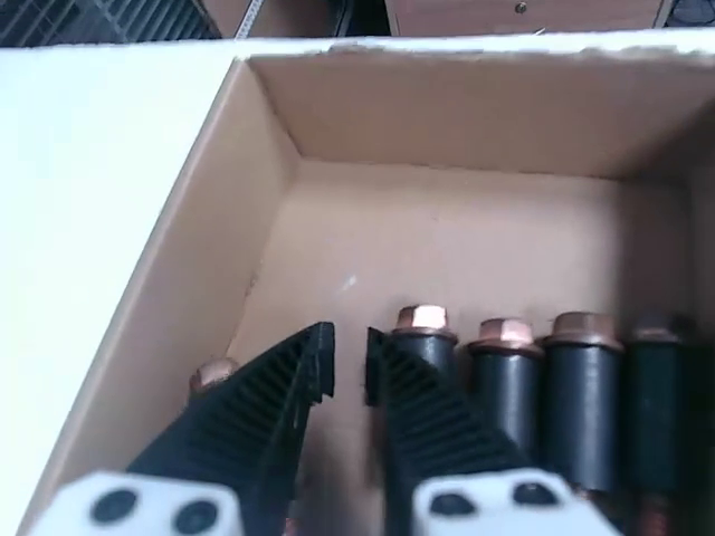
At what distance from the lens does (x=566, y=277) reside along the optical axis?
0.162 m

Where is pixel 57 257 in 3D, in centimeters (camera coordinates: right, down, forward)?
(-13.4, -0.5, 21.8)

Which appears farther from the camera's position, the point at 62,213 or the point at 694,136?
the point at 62,213

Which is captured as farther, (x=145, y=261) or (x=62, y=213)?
(x=62, y=213)

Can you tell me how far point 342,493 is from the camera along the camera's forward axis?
148 mm

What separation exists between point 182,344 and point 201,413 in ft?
0.206

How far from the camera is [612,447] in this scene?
4.92 inches

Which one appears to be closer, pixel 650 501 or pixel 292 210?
pixel 650 501

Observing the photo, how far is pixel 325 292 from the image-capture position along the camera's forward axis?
0.180m

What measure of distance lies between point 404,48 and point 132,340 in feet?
0.383

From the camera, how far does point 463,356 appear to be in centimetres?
15.8

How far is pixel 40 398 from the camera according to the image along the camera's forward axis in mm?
187

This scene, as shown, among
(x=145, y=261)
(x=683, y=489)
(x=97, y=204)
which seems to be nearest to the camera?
(x=683, y=489)

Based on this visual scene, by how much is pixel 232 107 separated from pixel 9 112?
0.190 meters

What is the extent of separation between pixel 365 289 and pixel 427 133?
0.059m

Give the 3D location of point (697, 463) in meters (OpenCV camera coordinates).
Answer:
(0.078, 0.046, 0.119)

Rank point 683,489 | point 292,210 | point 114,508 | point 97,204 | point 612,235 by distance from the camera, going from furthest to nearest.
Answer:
point 97,204 > point 292,210 > point 612,235 > point 683,489 > point 114,508

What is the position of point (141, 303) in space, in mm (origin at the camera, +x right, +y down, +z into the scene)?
(-62, 9, 137)

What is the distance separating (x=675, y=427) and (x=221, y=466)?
10.5 centimetres

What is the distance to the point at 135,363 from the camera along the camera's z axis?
0.137 m

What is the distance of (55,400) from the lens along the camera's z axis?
0.185 m

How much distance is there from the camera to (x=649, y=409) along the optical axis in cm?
12.4

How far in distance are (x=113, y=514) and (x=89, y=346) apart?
0.139 m
